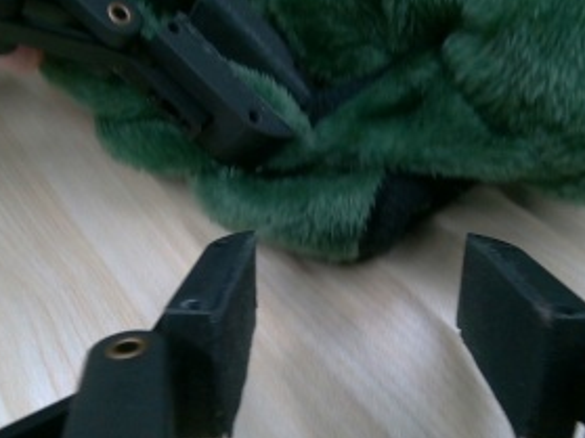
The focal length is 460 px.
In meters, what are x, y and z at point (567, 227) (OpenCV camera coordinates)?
(0.078, 0.002, 0.126)

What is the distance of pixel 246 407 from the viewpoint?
0.11 m

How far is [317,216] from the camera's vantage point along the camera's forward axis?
115 millimetres

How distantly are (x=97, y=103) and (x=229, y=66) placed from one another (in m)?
0.04

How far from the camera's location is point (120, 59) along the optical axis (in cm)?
11.1

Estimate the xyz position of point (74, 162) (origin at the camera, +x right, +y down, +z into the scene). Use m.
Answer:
(-0.078, -0.020, 0.169)

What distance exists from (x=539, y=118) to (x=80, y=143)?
0.15m

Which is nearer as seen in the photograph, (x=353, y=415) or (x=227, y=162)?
(x=353, y=415)

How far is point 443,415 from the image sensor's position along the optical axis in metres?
0.10

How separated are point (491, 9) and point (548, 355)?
0.232 feet

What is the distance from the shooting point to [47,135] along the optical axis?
0.589 feet

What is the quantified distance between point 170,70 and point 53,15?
28 millimetres

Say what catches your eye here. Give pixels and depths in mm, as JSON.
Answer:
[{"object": "garment", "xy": [500, 84], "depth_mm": 97}]

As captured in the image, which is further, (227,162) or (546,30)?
(227,162)

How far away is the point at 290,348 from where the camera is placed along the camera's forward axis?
11.8 cm

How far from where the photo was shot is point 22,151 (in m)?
0.18

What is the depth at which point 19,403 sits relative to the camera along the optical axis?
0.12 m
